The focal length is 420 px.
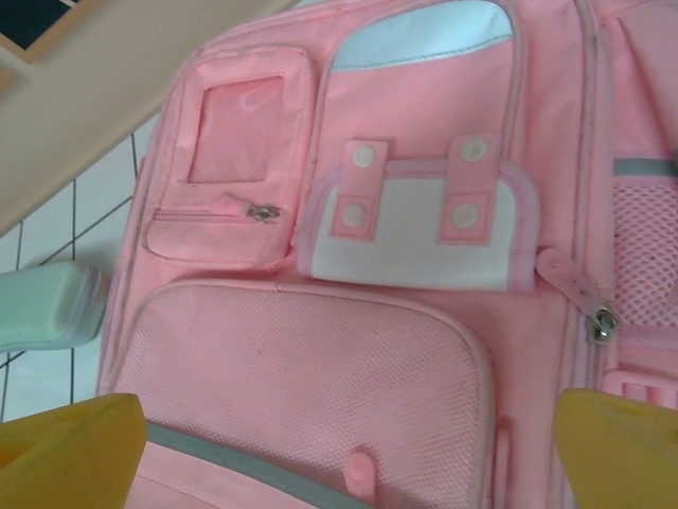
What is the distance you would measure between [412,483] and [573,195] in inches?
5.77

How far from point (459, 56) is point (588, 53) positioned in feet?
0.21

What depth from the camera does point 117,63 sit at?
45.7 centimetres

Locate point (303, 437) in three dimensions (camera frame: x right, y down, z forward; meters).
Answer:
(-0.017, 0.088, 0.205)

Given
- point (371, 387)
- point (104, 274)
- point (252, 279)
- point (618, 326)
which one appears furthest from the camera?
point (104, 274)

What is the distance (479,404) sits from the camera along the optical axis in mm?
172

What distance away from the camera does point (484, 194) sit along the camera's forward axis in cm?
19.7

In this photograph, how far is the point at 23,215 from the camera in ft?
1.78

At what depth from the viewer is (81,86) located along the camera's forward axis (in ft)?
1.53

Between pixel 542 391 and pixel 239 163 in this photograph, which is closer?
pixel 542 391

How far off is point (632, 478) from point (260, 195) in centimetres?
21.6

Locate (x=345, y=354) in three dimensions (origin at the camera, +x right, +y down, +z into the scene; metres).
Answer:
(0.004, 0.046, 0.203)

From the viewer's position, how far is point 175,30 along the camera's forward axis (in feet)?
1.47

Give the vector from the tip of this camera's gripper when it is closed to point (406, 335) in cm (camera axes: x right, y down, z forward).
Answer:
(2.9, 0.1, 9.9)

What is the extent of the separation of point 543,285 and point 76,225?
1.580ft

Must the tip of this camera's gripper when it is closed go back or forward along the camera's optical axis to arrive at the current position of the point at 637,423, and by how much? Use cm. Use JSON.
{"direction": "back", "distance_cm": 2.2}

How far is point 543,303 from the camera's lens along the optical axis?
0.18m

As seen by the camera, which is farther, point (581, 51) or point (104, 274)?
point (104, 274)

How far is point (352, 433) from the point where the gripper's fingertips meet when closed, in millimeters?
115

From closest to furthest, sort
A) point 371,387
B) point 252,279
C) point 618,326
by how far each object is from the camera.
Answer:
point 618,326 < point 371,387 < point 252,279

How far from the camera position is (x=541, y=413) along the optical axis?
17.1 cm

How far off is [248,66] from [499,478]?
0.29 metres

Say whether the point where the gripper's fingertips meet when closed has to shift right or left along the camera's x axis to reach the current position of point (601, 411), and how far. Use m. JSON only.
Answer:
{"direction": "right", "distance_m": 0.046}

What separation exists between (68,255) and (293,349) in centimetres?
36.6

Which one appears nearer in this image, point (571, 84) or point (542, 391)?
point (542, 391)

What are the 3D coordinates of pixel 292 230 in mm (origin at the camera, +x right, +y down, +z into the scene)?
(-26, -16, 242)

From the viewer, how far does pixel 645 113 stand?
0.651 feet
